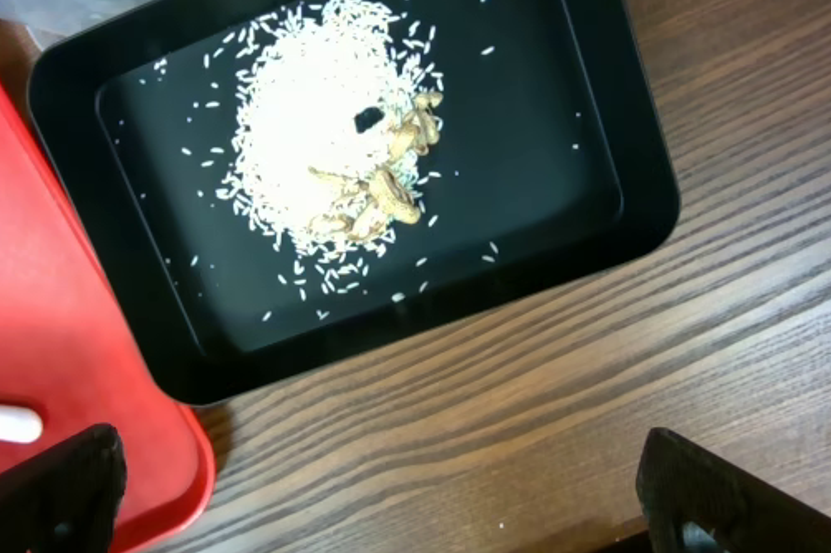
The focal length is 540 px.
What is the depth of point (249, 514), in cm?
32.5
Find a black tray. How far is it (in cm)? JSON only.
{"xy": [557, 191], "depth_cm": 28.1}
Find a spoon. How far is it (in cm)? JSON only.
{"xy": [5, 423], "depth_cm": 31.2}
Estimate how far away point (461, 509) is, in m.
0.318
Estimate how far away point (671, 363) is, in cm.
29.7
